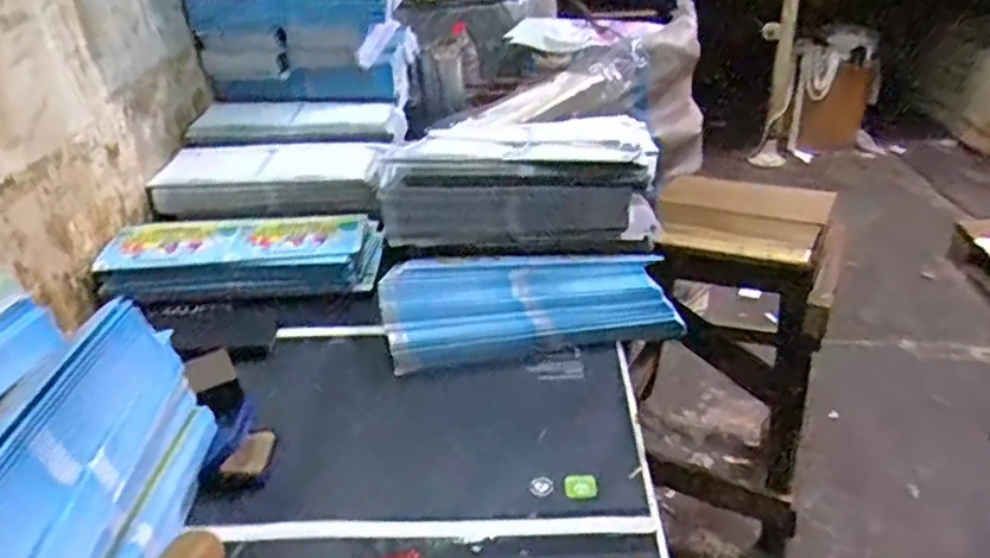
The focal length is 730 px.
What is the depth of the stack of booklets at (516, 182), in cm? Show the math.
Endpoints: (378, 187), (656, 173)
Actual size ≈ 35.0 cm
Size in pixels = sqrt((656 - 378)^2 + (187 - 173)^2) = 278 px
Distance = focal length * actual size / size in pixels = 730 * 35.0 / 278 = 91.9 cm
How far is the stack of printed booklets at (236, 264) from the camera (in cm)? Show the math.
Endpoints: (91, 268), (380, 255)
Actual size ≈ 35.9 cm
Size in pixels = sqrt((380 - 91)^2 + (268 - 255)^2) = 289 px
Distance = focal length * actual size / size in pixels = 730 * 35.9 / 289 = 90.7 cm
